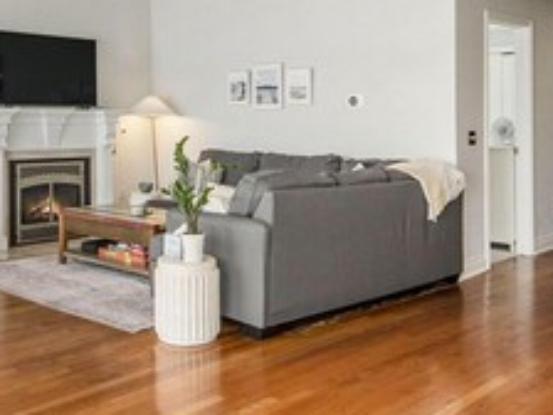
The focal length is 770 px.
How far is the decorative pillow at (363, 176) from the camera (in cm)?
498.0
